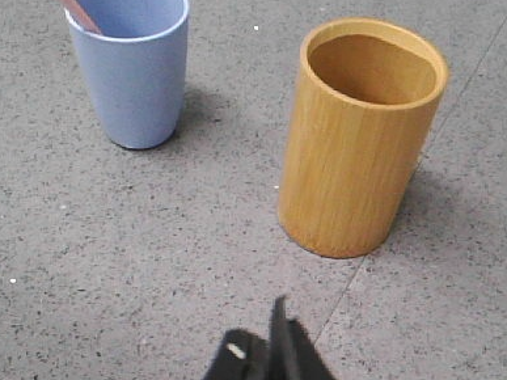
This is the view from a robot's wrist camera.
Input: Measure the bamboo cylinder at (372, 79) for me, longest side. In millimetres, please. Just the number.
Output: 147
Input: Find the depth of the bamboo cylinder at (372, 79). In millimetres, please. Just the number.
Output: 402
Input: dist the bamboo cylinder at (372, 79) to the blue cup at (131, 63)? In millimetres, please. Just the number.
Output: 151
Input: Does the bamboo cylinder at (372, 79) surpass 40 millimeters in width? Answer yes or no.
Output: Yes.
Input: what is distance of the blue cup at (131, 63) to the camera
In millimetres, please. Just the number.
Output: 403
